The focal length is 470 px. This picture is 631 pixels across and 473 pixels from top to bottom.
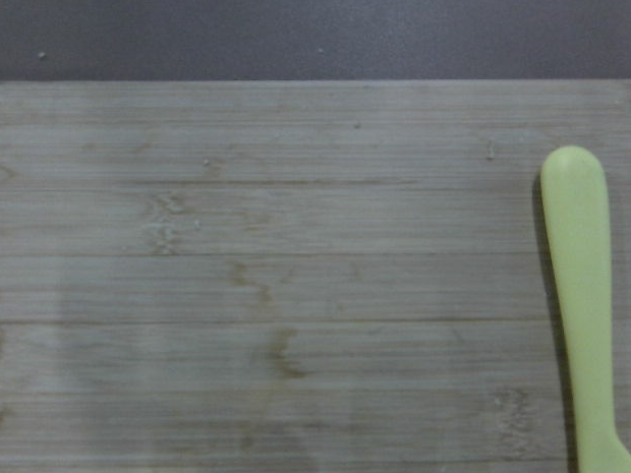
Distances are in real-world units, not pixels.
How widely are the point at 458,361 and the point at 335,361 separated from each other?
0.042 meters

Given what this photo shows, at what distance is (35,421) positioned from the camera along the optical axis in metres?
0.157

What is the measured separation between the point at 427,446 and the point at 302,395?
0.148ft

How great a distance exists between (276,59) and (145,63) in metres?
0.050

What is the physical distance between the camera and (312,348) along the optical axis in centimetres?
16.2

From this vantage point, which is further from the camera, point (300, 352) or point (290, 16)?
point (290, 16)

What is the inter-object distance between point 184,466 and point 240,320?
51 millimetres

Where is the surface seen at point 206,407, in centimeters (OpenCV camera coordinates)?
(-3.7, 5.8, 15.9)

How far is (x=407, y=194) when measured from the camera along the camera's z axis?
16.9 cm

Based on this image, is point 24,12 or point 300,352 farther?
point 24,12

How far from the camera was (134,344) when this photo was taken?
0.161 meters

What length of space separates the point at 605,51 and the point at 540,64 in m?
0.026

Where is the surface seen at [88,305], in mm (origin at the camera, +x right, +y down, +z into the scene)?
(-79, 24, 163)

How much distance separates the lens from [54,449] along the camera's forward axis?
156 mm

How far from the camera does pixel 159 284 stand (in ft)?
0.539

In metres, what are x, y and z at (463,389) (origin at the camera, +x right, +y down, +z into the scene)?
(0.050, 0.052, 0.160)

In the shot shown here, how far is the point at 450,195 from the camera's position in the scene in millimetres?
169

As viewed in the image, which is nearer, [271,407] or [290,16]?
[271,407]

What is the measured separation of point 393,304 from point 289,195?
0.053 m

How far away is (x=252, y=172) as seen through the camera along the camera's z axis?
0.557 ft

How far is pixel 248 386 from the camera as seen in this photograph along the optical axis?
6.29 inches
